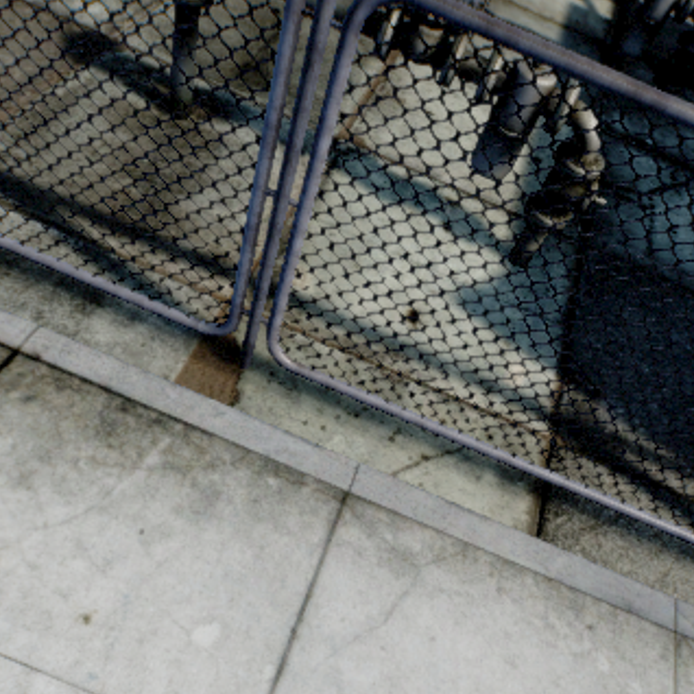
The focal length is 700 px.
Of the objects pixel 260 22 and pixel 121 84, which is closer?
pixel 121 84

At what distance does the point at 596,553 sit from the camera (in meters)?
3.73

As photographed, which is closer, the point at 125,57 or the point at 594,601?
the point at 594,601

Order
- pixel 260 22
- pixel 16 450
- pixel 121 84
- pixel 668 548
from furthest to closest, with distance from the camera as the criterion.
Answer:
pixel 260 22 → pixel 121 84 → pixel 668 548 → pixel 16 450

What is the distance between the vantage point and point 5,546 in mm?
2982

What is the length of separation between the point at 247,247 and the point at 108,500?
4.43 ft

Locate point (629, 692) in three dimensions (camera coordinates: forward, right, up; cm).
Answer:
(326, 137, -168)

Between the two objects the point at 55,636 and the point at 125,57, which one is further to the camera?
the point at 125,57

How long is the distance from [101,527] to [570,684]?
232 cm

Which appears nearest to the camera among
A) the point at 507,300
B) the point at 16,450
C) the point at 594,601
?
the point at 16,450

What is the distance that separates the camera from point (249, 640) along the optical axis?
2980 millimetres

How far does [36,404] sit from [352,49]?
2.25 m

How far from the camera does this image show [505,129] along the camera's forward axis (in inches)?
175

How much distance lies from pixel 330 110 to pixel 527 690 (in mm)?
2683

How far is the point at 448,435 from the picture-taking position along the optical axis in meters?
3.77

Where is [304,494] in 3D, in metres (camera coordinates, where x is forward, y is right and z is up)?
(3.51, -0.21, -0.76)

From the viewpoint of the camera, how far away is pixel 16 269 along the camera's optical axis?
156 inches

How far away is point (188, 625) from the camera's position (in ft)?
9.70

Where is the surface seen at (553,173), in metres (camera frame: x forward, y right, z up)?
(4.62, 1.35, 1.11)

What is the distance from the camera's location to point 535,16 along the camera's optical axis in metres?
8.18

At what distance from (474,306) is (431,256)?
1.66ft

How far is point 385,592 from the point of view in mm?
3278

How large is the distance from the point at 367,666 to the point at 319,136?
2269 mm
